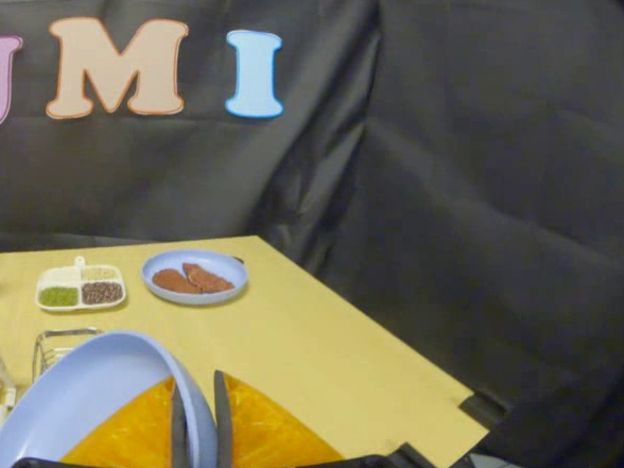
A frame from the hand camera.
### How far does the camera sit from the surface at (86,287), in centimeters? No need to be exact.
51 cm

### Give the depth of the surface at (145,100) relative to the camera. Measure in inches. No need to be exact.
31 in

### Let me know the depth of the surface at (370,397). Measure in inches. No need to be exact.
16 in

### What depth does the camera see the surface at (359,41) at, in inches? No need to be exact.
43 in

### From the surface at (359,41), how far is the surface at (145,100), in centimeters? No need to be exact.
81 cm

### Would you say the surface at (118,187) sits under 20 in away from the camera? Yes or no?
No

